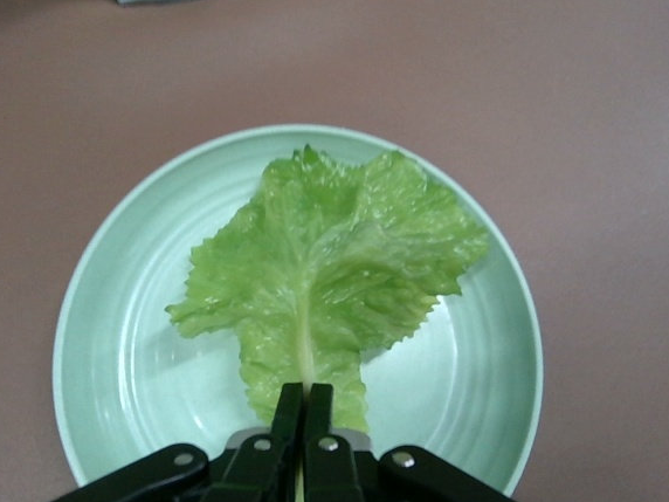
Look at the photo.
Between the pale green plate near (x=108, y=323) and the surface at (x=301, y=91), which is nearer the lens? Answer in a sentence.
The pale green plate near (x=108, y=323) is closer.
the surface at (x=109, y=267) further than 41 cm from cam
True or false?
false
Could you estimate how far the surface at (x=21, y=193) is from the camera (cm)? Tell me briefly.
About 21.8 cm from the camera.
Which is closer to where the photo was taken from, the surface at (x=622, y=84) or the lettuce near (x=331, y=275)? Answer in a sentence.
The lettuce near (x=331, y=275) is closer to the camera.
